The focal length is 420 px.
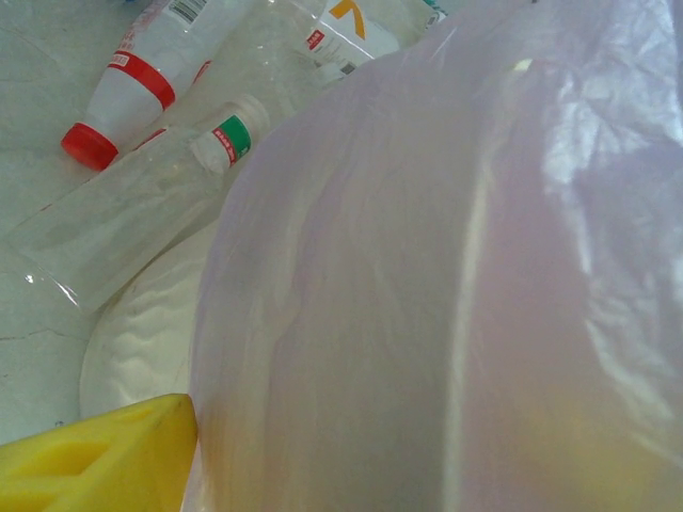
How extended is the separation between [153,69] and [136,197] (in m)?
0.091

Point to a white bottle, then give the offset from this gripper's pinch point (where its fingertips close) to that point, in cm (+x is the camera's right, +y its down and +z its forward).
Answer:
(129, 90), offset (-14.0, -14.9, 18.9)

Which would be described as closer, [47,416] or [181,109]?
[47,416]

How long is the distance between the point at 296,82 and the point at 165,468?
1.354 ft

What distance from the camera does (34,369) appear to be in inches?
10.20

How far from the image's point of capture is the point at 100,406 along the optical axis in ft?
0.862

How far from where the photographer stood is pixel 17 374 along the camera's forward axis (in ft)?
0.831

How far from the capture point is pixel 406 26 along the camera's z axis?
22.35 inches

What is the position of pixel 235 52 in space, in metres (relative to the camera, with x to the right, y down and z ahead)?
(-0.092, -0.189, 0.385)

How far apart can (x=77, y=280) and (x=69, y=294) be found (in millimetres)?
11

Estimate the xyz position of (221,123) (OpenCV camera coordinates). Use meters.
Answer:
(-0.086, -0.102, 0.317)

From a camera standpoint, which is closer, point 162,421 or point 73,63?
point 162,421

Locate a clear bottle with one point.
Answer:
[129, 208]

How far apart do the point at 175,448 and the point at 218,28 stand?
12.90 inches

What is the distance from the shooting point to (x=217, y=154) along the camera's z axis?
1.032 ft

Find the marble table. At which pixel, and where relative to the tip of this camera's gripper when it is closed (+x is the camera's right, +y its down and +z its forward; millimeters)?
(32, 353), offset (-190, 25, 167)

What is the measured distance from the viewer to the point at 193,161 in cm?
34.0

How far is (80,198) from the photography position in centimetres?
28.7

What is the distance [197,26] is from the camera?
30.5 centimetres

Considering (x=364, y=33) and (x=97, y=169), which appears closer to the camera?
(x=97, y=169)
